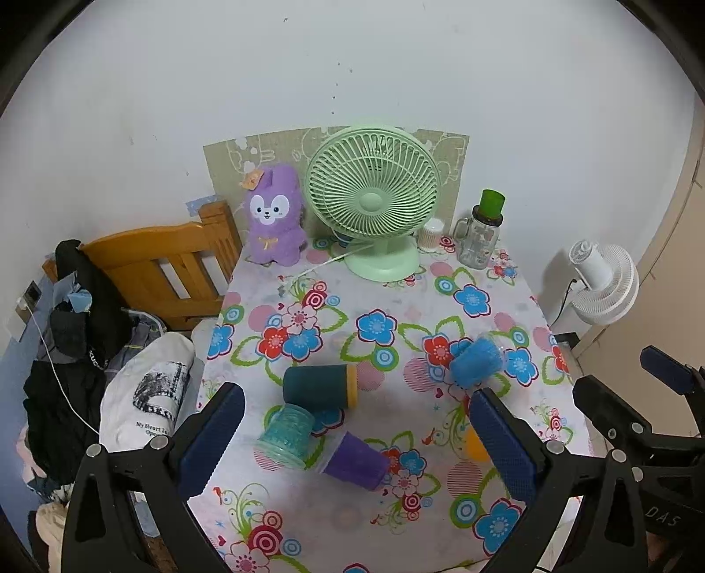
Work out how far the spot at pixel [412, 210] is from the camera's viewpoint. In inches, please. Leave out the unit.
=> 16
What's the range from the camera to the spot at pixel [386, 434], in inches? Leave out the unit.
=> 15
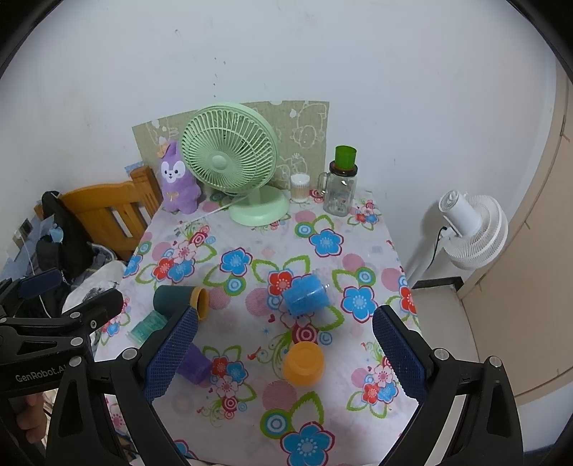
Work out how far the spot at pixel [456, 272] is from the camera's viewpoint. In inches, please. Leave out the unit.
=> 44
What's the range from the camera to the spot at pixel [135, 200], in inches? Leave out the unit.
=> 26
